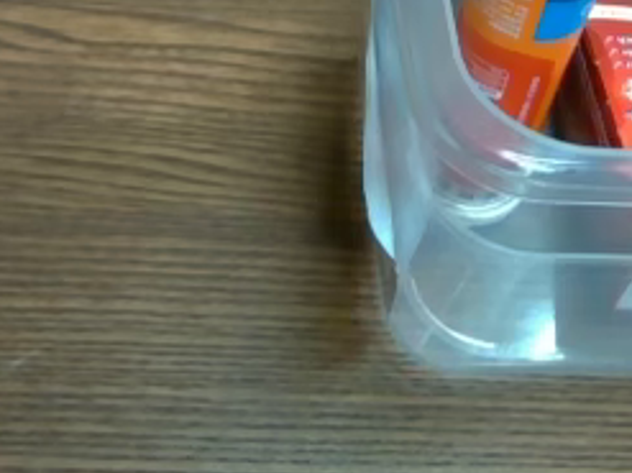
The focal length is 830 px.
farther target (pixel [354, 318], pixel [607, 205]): Pixel [354, 318]
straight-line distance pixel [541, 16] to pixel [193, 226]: 103 millimeters
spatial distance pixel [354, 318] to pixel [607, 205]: 88 millimeters
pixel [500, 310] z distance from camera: 179 millimeters
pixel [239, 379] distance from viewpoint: 200 millimeters
